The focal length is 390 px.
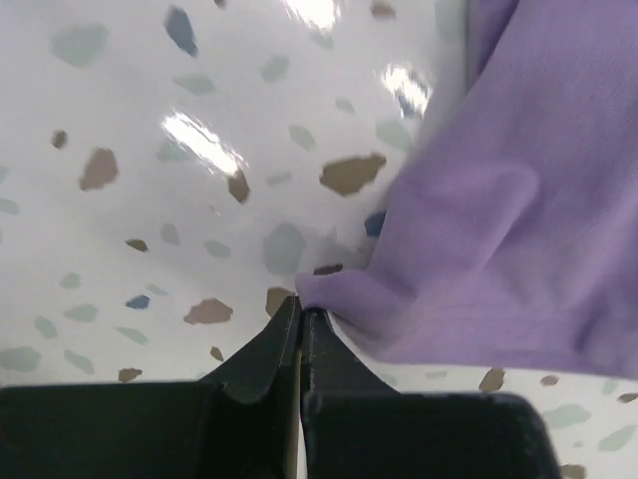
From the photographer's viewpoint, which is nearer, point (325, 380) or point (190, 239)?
point (325, 380)

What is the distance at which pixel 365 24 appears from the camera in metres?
0.137

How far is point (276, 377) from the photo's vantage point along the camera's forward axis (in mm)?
77

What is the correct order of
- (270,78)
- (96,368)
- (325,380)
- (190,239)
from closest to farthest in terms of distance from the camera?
(325,380)
(270,78)
(190,239)
(96,368)

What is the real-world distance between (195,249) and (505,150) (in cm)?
13.1

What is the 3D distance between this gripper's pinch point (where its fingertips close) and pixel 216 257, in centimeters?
4.6

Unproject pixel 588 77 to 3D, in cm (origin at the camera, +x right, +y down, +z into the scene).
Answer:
(9.4, -5.9, 13.7)

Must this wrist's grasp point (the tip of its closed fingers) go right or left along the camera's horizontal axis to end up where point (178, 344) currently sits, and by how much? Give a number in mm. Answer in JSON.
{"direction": "left", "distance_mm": 60}

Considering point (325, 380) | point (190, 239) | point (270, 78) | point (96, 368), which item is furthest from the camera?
point (96, 368)

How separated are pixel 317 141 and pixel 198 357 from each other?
4.50 inches

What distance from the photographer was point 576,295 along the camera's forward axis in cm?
16.5

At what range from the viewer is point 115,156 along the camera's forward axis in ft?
0.496

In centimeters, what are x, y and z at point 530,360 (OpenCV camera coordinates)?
(9.6, 5.5, 18.0)

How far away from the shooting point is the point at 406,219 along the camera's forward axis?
15.2 centimetres

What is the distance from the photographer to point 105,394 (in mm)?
33

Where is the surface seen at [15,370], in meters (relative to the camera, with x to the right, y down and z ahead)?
(-0.149, 0.061, 0.185)

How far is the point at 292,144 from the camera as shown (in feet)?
0.494

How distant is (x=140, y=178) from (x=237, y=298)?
0.064 metres

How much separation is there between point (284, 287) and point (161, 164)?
71 millimetres

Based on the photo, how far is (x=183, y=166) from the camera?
0.153 m

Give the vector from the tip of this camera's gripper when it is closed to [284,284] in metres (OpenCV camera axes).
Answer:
(-0.010, -0.006, 0.023)

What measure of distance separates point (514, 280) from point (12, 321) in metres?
0.224

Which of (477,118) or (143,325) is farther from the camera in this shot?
(143,325)

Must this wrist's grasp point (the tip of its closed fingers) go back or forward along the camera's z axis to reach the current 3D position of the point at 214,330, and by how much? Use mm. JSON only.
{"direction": "forward", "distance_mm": 30}

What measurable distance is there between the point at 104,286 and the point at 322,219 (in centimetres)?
10.1

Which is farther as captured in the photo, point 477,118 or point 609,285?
point 609,285

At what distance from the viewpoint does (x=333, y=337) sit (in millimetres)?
103
